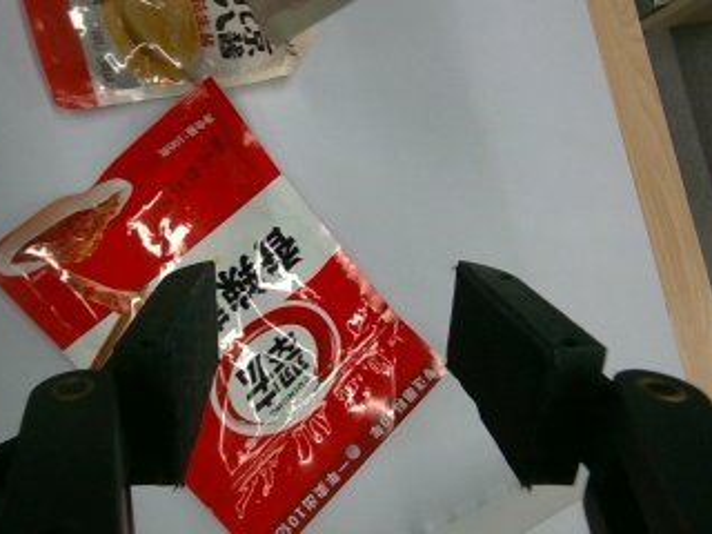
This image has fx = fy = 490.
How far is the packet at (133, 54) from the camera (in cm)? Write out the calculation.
Physical size ≈ 14.5 cm
Opposite edges: (38, 54), (301, 54)
Size in the image = 301 - 38 = 263 px
Distance from the camera = focal length * physical size / size in the image = 490 * 14.5 / 263 = 27.0 cm
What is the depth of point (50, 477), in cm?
5.2
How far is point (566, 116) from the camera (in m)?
0.370
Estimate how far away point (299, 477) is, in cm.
27.2
